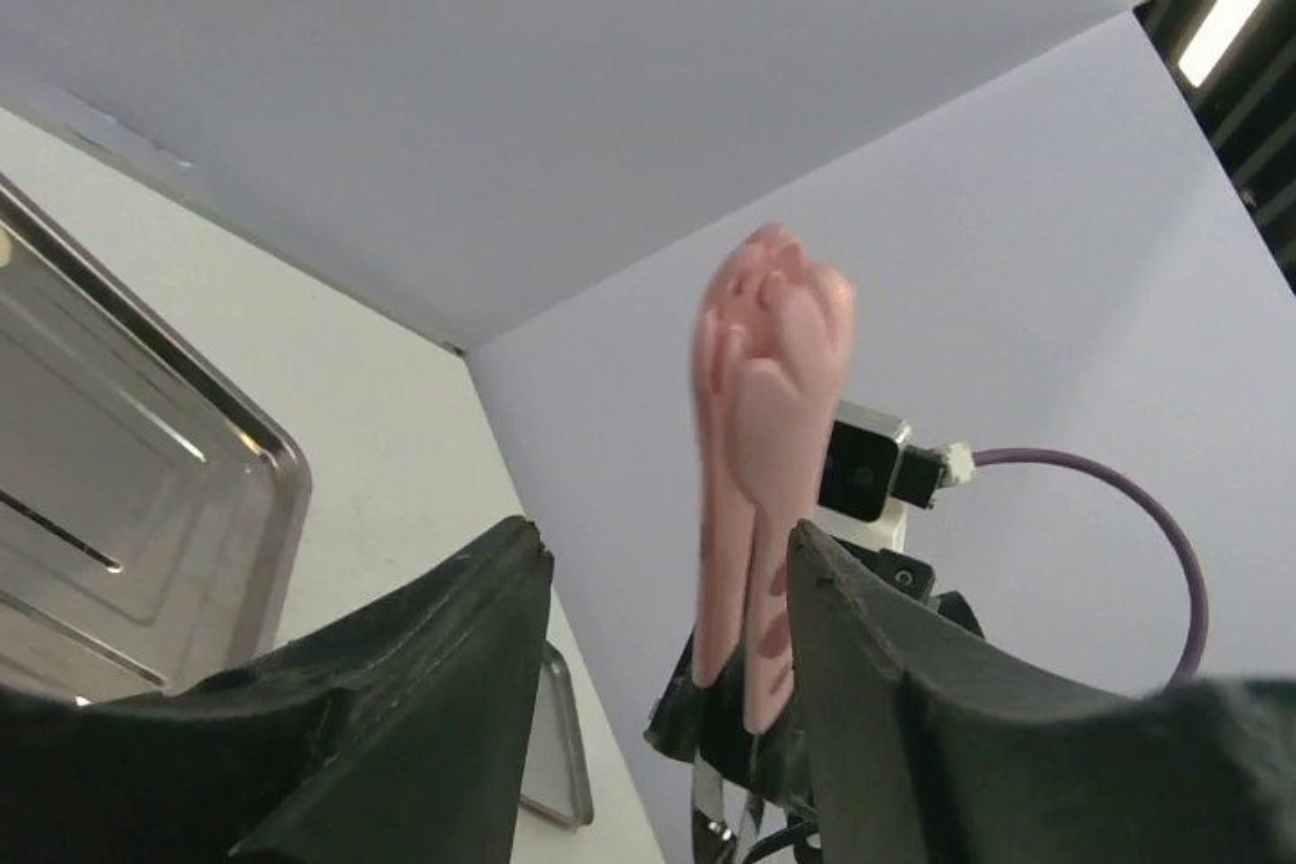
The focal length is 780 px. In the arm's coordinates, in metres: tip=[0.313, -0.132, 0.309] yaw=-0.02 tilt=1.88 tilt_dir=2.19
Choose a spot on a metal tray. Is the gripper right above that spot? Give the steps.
Metal tray: pixel (121, 481)
Spot straight below the gripper: left of the image
Gap right in the image ≈ -0.096 m (measured in the arm's xy plane; from this camera angle, the point appears right of the landing spot)
Gap up in the image ≈ 0.253 m
Image right, in the arm's axes = (cos(yaw), sin(yaw)) = (cos(-0.02), sin(-0.02)) = (1.000, -0.020)
Image up, in the arm's axes = (-sin(yaw), cos(yaw)) = (0.020, 1.000)
Move = gap right · image right + gap up · image up = -0.096 · (1.000, -0.020) + 0.253 · (0.020, 1.000) = (-0.091, 0.255) m
New position = tip + move = (0.313, -0.132) + (-0.091, 0.255) = (0.222, 0.123) m
Length of the move = √((-0.091)² + 0.255²) = 0.271 m
Lined up (within 0.02 m)? 0.271 ≥ 0.02, so no
